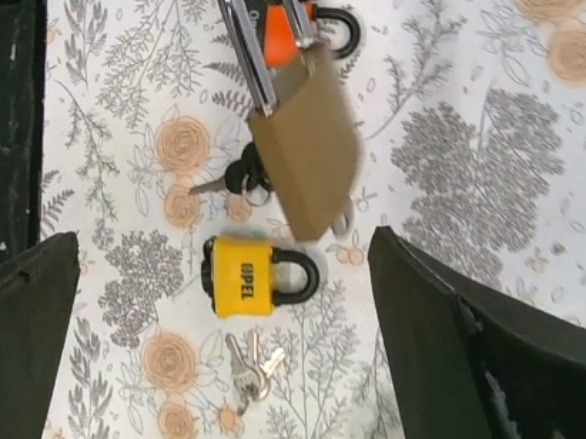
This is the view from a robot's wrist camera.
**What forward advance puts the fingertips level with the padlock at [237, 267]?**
3.6 inches

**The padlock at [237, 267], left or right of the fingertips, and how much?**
right by 0.2 inches

